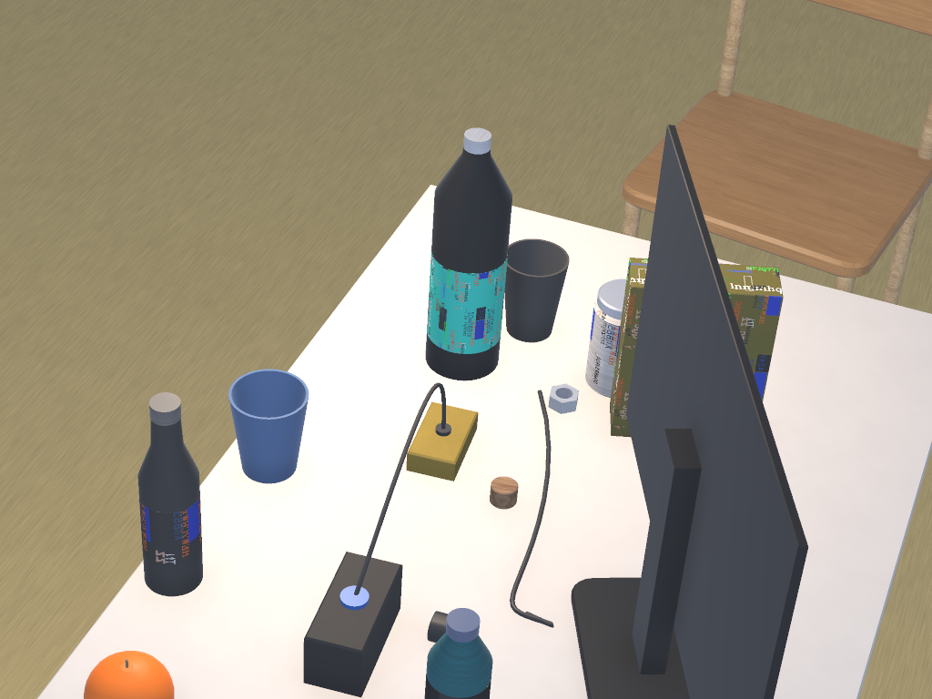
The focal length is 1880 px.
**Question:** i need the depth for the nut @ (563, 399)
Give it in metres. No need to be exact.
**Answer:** 2.2 m

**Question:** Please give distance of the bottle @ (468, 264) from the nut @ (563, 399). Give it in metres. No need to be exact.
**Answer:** 0.2 m

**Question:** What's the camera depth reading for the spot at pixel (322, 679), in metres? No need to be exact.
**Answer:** 1.8 m

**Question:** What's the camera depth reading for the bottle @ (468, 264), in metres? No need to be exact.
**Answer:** 2.1 m

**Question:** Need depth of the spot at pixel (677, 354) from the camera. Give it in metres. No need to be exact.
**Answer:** 1.8 m

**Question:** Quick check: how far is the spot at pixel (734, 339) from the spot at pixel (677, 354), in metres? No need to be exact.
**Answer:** 0.2 m

